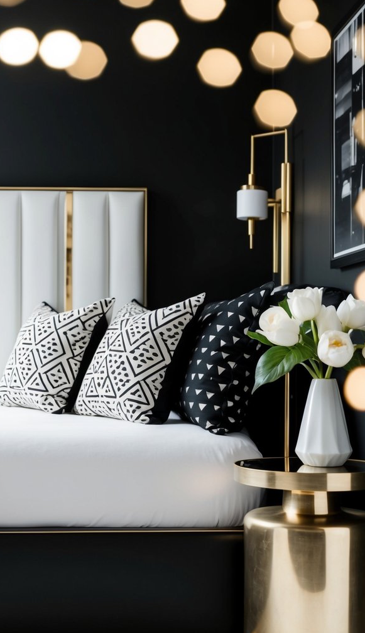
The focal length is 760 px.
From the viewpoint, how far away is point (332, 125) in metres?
2.53

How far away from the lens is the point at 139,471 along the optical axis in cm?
195

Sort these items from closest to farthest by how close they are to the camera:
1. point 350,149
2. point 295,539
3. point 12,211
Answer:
point 295,539
point 350,149
point 12,211

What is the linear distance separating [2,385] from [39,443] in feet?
2.45

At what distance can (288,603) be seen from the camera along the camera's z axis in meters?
1.72

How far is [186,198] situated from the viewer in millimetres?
3339

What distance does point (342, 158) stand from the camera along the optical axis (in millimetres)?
2405

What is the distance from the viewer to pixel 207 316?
235cm

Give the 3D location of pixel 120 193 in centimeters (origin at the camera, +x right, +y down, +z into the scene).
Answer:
(-26, -52, 325)

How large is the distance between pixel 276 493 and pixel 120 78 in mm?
2014

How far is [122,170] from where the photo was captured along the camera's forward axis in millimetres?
3318

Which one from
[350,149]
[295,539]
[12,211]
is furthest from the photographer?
[12,211]

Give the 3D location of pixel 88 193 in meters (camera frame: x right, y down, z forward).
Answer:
(-0.40, -0.52, 3.23)

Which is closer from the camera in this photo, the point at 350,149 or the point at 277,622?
the point at 277,622

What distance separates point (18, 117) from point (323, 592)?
7.86ft

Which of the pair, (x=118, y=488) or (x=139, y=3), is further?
(x=139, y=3)

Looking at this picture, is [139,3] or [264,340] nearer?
[264,340]

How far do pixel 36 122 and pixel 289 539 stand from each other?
224 cm

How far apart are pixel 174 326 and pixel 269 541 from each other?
764 millimetres

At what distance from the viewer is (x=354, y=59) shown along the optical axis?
2.31 metres

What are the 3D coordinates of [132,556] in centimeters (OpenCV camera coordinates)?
(-13, 62, 192)

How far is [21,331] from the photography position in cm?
278

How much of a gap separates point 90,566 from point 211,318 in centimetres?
82
